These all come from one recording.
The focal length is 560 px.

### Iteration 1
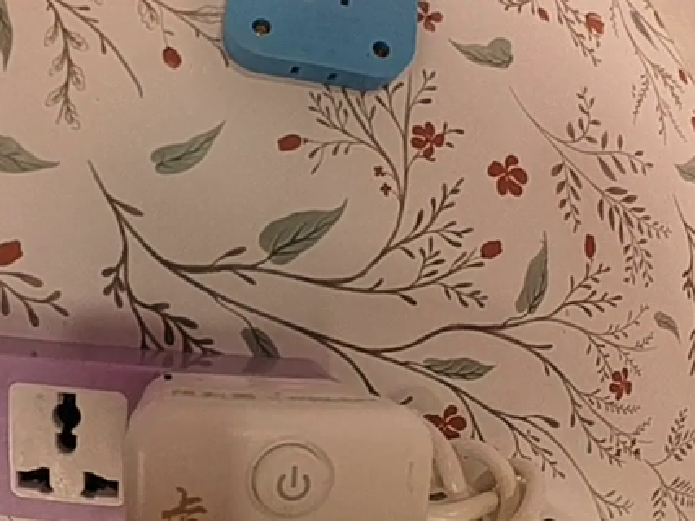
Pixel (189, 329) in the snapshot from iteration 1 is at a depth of 17 cm.

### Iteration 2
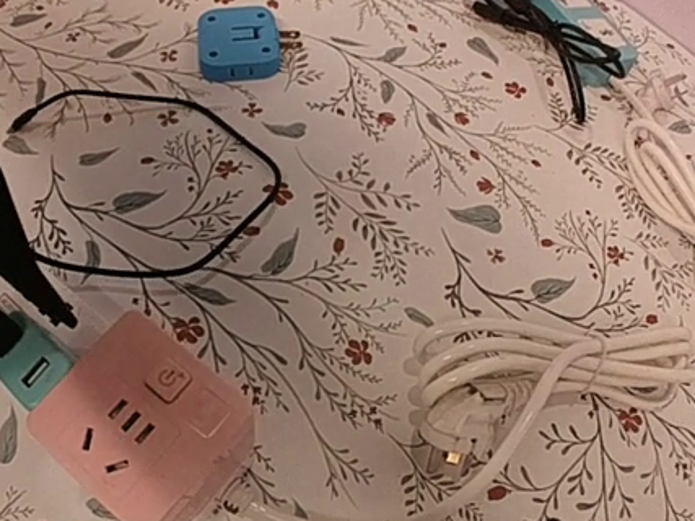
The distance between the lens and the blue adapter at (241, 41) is 36 cm.
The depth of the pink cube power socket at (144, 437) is 16 cm.
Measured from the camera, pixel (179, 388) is 17 cm away.
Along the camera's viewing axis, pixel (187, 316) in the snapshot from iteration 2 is 28 cm out.
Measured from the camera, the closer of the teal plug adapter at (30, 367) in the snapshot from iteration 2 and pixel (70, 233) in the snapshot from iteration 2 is the teal plug adapter at (30, 367) in the snapshot from iteration 2.
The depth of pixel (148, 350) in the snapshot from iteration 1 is 17 cm.
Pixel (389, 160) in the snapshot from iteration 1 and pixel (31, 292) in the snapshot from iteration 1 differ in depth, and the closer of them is pixel (31, 292) in the snapshot from iteration 1.
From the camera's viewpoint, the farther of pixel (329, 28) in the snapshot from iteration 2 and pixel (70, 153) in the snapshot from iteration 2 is pixel (329, 28) in the snapshot from iteration 2.
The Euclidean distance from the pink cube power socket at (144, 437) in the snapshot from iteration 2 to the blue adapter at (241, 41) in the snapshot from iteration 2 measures 28 cm.
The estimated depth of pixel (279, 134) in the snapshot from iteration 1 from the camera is 18 cm.
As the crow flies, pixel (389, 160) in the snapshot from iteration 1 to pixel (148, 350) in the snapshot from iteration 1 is 10 cm.
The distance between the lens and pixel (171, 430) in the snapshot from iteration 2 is 17 cm.
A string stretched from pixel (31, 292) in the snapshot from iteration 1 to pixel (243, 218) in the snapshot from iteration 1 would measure 7 cm.
